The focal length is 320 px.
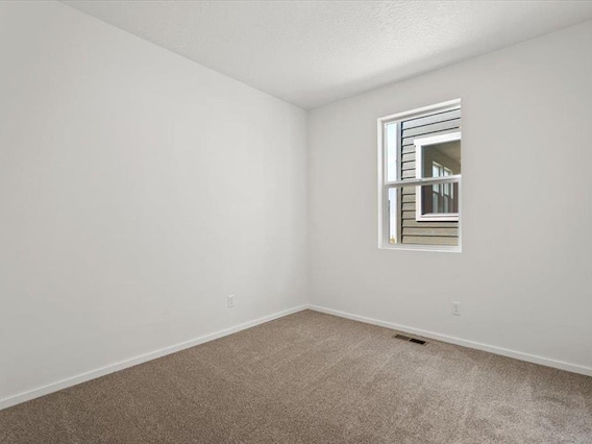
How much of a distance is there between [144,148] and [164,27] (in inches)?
38.2

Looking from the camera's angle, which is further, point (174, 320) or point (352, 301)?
point (352, 301)

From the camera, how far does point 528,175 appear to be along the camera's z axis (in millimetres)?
2602

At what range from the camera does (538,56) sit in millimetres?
2552

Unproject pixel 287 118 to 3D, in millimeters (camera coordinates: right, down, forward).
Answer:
(-107, -1335, 4121)

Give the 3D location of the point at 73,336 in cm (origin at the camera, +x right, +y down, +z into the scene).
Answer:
(-161, 83, 239)

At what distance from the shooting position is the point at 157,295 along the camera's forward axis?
287 cm

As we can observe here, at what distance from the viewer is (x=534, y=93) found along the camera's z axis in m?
2.57

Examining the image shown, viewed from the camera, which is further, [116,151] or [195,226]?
[195,226]

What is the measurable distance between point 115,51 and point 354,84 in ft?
7.61

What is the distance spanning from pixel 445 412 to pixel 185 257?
2409mm

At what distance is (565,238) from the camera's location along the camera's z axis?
243 cm

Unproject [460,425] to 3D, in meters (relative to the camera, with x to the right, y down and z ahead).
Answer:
(0.94, 1.16, 1.79)

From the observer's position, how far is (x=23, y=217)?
2182mm

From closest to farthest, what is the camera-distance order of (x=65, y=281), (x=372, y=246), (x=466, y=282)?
(x=65, y=281), (x=466, y=282), (x=372, y=246)

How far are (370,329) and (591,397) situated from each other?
1809 millimetres

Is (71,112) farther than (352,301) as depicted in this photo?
No

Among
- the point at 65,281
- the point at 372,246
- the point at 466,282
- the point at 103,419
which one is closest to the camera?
the point at 103,419

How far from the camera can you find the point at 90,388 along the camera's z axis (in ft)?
7.61

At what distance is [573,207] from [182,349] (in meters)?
3.50

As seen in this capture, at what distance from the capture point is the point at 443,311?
10.2 ft

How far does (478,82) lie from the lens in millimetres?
2879

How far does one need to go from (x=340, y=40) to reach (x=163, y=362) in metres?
3.11
